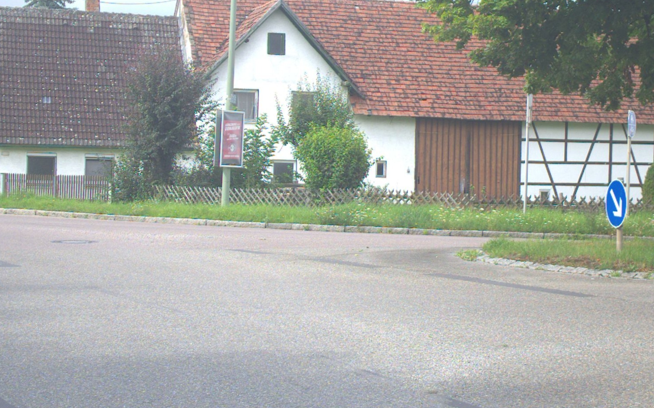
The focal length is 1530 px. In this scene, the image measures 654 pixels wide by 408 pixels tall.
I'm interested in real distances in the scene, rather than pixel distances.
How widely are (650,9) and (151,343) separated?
36.0 ft

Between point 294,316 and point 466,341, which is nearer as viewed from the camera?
point 466,341

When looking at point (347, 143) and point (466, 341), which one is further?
point (347, 143)

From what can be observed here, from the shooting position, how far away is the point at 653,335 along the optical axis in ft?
41.0

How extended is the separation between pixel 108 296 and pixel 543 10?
9.36 metres

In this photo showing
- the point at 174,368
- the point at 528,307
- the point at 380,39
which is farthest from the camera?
the point at 380,39

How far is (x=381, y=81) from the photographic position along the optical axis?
5854 centimetres

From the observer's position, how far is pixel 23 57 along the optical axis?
2226 inches

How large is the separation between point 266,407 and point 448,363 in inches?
90.2

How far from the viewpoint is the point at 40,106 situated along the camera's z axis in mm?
55241

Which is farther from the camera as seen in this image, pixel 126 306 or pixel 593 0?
pixel 593 0

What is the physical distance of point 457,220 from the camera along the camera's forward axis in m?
30.3

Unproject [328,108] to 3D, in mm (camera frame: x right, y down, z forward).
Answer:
(51, -2870, 46135)

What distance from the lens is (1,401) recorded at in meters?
9.16

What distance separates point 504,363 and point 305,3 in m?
50.7

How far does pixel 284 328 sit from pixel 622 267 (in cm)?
672

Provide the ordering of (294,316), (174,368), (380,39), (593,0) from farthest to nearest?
(380,39)
(593,0)
(294,316)
(174,368)

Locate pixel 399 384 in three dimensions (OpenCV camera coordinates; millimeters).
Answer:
(470, 1161, 9955)

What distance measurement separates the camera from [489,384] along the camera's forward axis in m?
9.96

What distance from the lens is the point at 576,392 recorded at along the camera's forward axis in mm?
9653

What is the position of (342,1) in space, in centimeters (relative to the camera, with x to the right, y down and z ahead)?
(60, -807, 6127)

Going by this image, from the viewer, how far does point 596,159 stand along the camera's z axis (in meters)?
60.4

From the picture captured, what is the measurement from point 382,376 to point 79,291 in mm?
6285
